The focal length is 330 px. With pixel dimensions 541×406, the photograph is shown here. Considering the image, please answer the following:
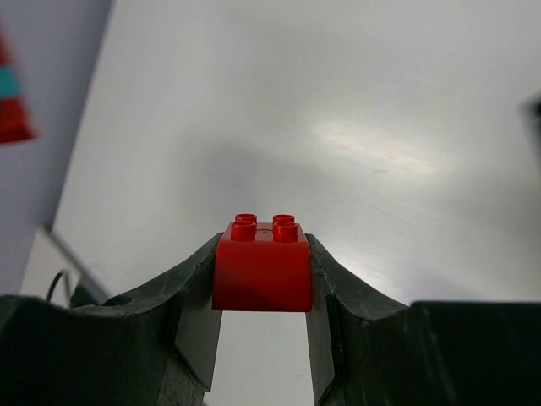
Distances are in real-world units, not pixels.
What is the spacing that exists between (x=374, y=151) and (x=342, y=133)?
0.118 ft

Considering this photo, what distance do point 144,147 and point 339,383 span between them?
0.477m

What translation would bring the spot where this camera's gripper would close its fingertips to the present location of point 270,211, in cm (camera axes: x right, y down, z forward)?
(-0.2, -0.7, 20.0)

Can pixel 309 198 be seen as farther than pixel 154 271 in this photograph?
No

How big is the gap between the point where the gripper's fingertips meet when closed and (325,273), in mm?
56

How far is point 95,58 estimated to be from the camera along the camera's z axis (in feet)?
1.995

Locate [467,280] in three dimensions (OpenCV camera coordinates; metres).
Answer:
(0.141, 0.059, 0.244)

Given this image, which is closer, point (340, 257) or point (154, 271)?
point (340, 257)

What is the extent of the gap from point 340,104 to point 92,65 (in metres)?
0.527

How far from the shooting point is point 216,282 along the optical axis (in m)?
0.110

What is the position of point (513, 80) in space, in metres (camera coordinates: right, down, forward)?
(0.170, -0.087, 0.235)

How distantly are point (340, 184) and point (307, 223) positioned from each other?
5.0 cm

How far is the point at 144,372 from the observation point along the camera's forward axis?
0.061 metres

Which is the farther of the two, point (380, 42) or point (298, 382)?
point (298, 382)

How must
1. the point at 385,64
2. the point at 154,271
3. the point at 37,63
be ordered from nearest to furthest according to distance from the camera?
1. the point at 385,64
2. the point at 154,271
3. the point at 37,63

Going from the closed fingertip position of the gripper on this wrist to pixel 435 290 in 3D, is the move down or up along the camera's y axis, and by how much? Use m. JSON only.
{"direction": "down", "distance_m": 0.051}

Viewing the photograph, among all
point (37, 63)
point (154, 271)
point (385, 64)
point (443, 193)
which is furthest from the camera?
point (37, 63)

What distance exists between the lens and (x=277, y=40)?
0.358m

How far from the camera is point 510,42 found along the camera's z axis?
238mm

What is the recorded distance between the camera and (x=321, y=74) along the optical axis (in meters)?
0.325

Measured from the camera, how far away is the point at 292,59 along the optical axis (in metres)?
0.345

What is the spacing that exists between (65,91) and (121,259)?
1.103ft

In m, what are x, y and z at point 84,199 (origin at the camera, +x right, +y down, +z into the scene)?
(-0.336, -0.004, 0.575)

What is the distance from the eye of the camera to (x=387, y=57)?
11.35 inches

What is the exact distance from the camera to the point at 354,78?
0.305 meters

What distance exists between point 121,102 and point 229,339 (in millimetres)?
402

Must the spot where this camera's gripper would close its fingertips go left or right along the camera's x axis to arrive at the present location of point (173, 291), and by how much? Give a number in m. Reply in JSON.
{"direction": "left", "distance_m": 0.021}
